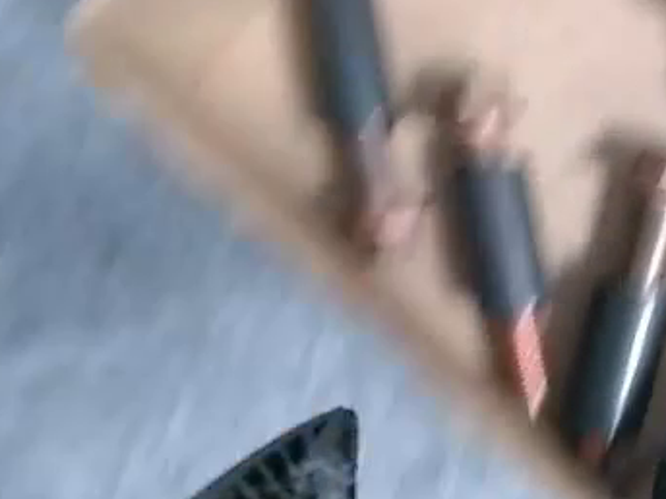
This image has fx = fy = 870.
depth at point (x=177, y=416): 21.1 cm
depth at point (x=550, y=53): 19.4 cm
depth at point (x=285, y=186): 20.4 cm
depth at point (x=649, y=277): 18.4 cm
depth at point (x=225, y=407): 20.9 cm
